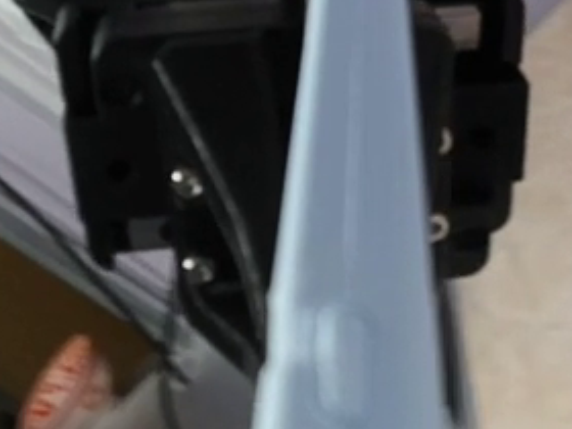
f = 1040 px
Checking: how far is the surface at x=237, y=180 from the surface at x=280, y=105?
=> 1.8 centimeters.
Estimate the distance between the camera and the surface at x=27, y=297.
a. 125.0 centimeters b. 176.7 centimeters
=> b
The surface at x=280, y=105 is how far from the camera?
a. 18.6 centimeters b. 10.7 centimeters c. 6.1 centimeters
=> a
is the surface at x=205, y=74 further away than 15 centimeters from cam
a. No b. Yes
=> b
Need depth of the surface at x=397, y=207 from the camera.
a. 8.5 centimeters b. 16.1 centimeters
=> a
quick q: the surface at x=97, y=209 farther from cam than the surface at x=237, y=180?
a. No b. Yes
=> b
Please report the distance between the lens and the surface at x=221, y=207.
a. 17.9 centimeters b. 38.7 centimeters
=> a
